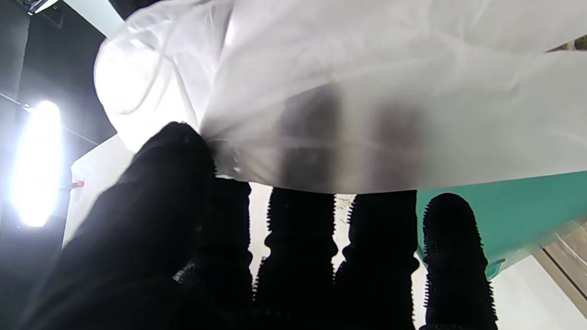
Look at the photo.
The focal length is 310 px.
> Is the spot at pixel (433, 90) nearer the camera than the spot at pixel (23, 12), or is it the reverse?
the spot at pixel (433, 90)
> I want the depth gap: how far behind the spot at pixel (289, 79) is the spot at pixel (66, 108)? Give it in cm.
approx. 251.3 centimetres
> how far apart the spot at pixel (15, 219) and the spot at pixel (433, 90)
Give it in cm.
approx. 265.2 centimetres
> How much is the distance from the spot at pixel (413, 119) to the spot at pixel (66, 108)? Give it in cm.
approx. 325.7 centimetres
> Which is nearer to the camera, would you say: the spot at pixel (80, 280) or the spot at pixel (15, 219)?
the spot at pixel (80, 280)
> The spot at pixel (413, 119) is how far from the camera? Give it in cm.
approx. 11.5 centimetres
